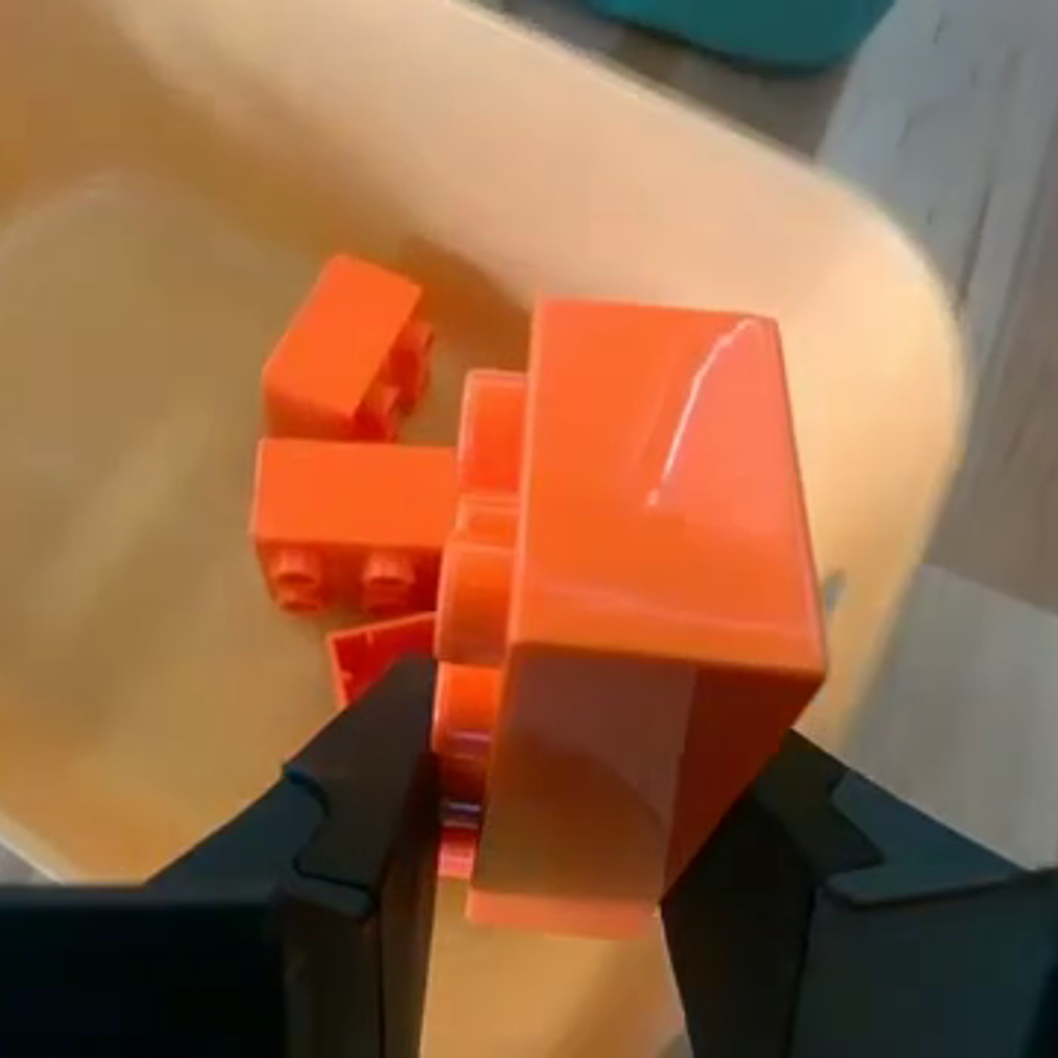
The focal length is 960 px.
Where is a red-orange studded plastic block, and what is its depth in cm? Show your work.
Pixel: (348, 365)
Edge pixels: (316, 435), (396, 275)
Size in the image = √((396 - 316)² + (435 - 275)²) = 179 px
Real size ≈ 3.6 cm
Distance from the camera = focal length × real size / size in the image = 960 × 3.6 / 179 = 19.3 cm
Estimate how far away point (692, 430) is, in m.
0.069
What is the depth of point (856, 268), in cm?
14.3
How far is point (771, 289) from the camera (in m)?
0.157
